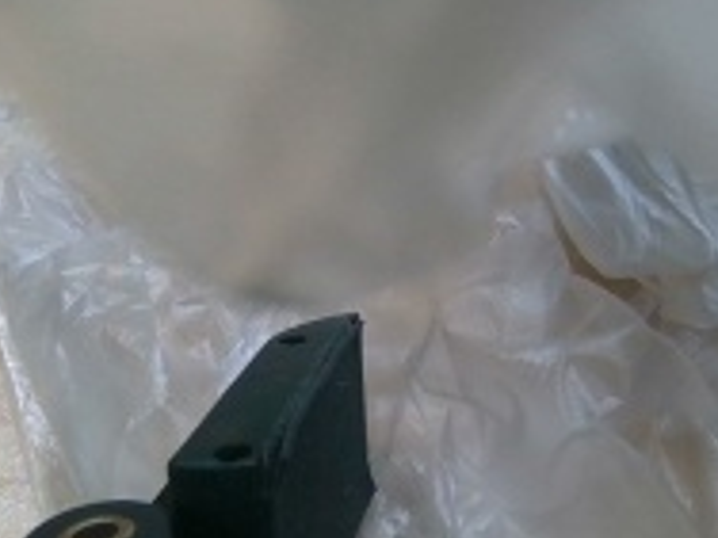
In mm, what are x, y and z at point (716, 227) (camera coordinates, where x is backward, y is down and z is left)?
(-118, -7, -53)

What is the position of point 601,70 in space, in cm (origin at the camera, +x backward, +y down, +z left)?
(-13.9, -3.4, -4.1)

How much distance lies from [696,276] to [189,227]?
0.071 metres

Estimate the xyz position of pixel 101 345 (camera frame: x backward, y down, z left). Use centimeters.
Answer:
(-10.3, 0.9, 2.9)

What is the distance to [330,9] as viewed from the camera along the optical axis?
14.6 centimetres

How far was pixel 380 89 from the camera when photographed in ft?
0.452

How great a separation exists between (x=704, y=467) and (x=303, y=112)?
0.267ft

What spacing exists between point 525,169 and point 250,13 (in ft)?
0.179

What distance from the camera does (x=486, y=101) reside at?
0.137m

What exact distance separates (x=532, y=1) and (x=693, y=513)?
9.1 cm

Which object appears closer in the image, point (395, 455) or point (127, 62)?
point (395, 455)

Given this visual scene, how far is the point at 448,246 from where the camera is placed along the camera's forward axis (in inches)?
4.67

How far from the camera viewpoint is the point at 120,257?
0.376 ft

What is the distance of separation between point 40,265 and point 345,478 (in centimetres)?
5.0

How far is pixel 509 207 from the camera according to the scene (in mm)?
122

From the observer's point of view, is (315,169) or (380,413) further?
(315,169)

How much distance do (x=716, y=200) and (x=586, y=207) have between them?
0.080 feet

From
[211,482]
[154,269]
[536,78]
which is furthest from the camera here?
[536,78]

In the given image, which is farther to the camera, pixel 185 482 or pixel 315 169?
pixel 315 169

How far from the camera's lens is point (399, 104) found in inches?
5.35

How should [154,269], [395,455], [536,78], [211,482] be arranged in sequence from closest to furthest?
[211,482] < [395,455] < [154,269] < [536,78]

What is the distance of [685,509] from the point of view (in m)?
0.087

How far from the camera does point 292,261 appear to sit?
11.8 centimetres
